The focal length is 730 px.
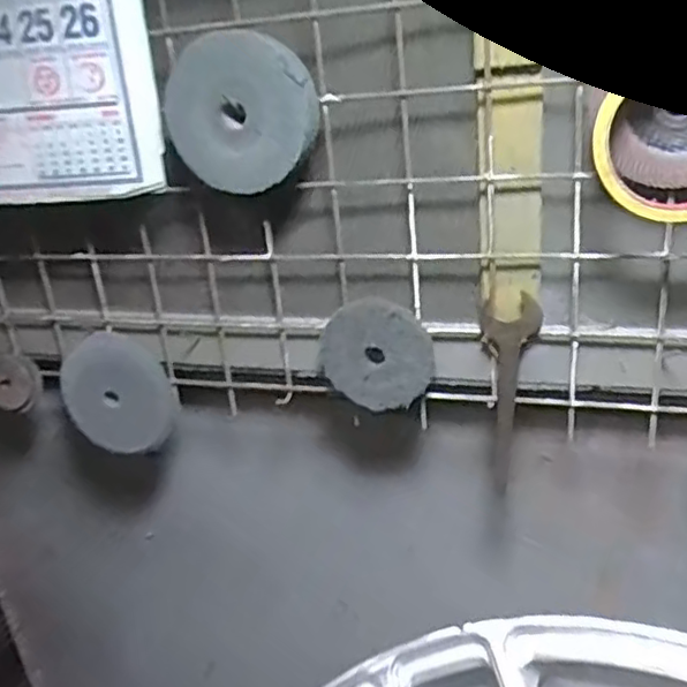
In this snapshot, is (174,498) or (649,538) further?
(174,498)

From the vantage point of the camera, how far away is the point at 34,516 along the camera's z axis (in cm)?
77.9

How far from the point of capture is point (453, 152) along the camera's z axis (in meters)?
0.482

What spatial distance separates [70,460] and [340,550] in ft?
0.933

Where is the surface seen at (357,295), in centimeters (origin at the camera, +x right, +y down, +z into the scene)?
(1.0, -3.5, 52.5)

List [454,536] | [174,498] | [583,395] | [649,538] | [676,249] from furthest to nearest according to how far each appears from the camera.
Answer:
[174,498] > [454,536] > [649,538] > [583,395] > [676,249]

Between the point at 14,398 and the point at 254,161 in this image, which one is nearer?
the point at 254,161

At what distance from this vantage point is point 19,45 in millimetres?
493

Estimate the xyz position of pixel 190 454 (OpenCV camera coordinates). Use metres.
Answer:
(-0.140, 0.102, 0.667)

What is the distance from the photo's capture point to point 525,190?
469mm

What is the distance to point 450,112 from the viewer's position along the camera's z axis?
18.61 inches

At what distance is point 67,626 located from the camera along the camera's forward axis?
843 mm

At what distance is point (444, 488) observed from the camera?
2.067 feet

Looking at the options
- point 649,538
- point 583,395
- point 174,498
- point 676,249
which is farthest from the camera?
point 174,498

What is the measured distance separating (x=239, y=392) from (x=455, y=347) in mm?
195

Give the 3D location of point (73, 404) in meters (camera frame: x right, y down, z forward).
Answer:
(-0.236, 0.053, 0.635)

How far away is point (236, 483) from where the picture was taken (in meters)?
0.680

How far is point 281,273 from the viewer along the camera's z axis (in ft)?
1.776

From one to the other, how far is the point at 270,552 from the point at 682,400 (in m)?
0.411

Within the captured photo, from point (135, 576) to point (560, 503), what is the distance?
46.1 centimetres

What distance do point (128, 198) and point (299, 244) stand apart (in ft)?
0.415

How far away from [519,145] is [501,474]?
0.243 meters

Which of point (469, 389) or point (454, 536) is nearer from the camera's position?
point (469, 389)
